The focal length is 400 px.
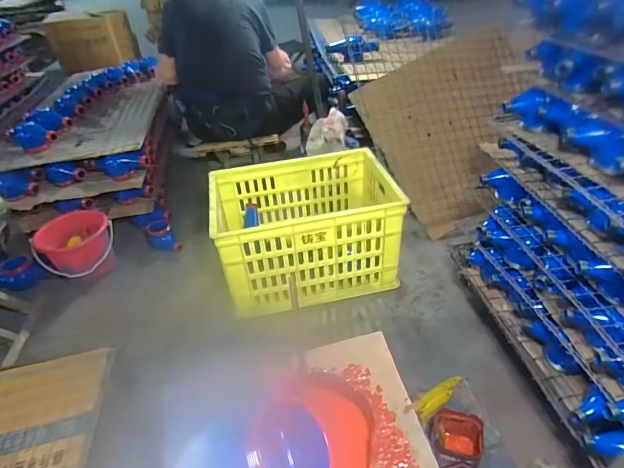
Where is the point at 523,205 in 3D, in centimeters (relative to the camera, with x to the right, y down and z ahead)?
(44.3, -6.1, 84.5)

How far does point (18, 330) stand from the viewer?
1098 millimetres

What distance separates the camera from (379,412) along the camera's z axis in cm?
62.1

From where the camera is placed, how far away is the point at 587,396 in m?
0.742

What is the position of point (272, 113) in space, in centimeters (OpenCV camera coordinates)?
(-14.8, -45.5, 150.7)

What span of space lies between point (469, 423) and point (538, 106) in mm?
632

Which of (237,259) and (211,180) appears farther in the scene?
(211,180)

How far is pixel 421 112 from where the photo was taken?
1351 mm

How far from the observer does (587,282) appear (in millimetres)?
735

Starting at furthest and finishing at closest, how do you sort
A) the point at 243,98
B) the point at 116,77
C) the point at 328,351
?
the point at 116,77, the point at 243,98, the point at 328,351

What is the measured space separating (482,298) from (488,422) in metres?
0.269

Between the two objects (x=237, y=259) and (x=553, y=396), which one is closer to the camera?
(x=553, y=396)

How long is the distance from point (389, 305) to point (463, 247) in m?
0.260

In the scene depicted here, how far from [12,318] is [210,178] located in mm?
677

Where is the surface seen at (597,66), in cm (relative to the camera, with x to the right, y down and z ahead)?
(45.7, -26.8, 64.4)

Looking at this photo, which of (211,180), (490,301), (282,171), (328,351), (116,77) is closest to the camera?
(328,351)

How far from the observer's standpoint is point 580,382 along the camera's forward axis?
75.3 centimetres

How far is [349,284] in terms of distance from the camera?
114.3 cm

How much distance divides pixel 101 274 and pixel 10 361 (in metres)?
0.329

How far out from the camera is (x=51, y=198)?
1329mm

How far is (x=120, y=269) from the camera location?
4.247 ft

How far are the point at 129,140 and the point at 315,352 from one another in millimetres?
1084

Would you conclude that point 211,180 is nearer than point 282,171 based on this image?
Yes
